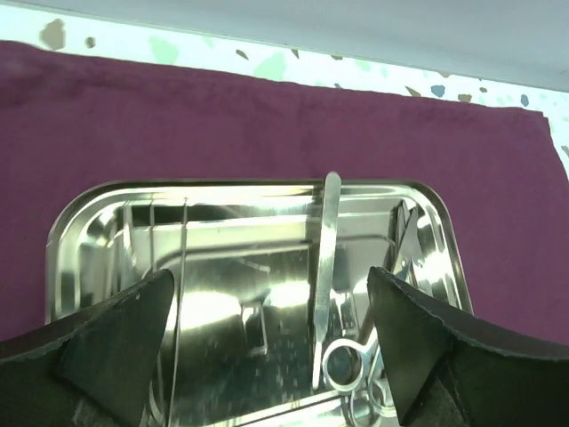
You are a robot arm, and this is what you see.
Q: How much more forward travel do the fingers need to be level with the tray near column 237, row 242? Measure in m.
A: 0.039 m forward.
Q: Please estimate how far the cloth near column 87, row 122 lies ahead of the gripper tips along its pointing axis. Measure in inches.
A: Looks like 3.1 in.
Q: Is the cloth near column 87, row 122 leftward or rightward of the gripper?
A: From what I can see, left.
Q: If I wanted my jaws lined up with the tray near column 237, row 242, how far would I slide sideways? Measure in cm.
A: My estimate is 2.1 cm to the left.
